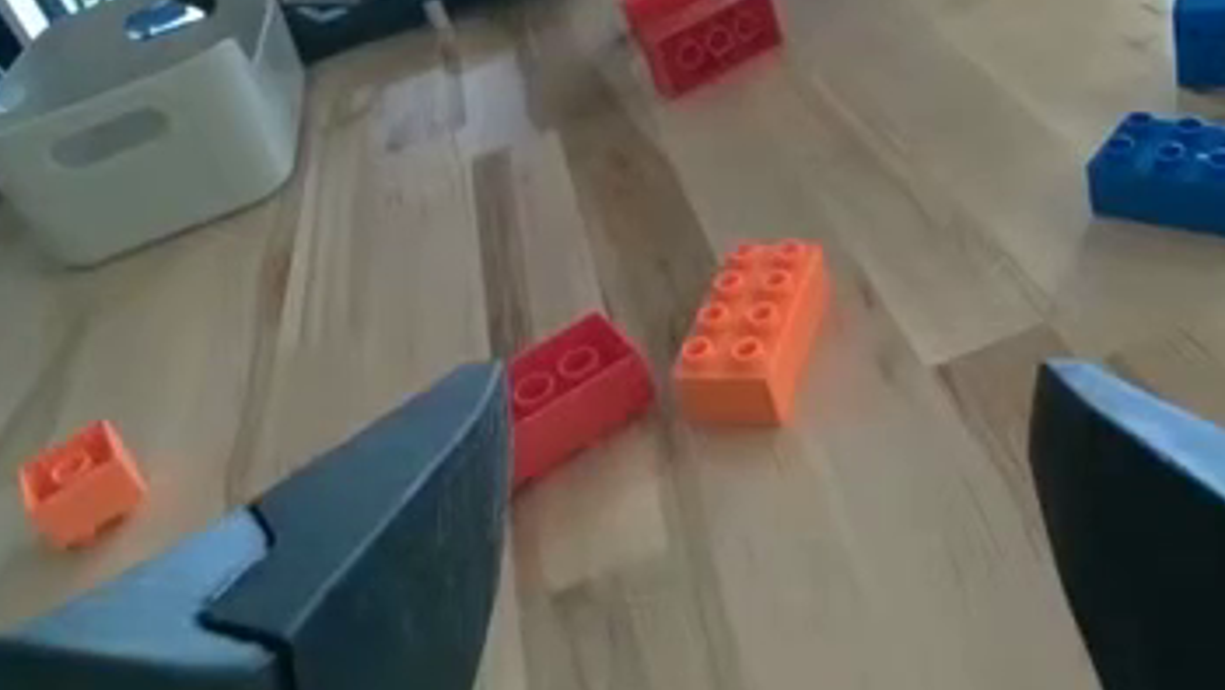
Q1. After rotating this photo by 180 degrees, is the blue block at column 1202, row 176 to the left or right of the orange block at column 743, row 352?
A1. left

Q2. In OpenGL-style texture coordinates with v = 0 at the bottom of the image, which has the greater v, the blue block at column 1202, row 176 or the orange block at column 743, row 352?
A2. the blue block

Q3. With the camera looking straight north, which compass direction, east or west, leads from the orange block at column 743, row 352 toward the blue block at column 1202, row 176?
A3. east

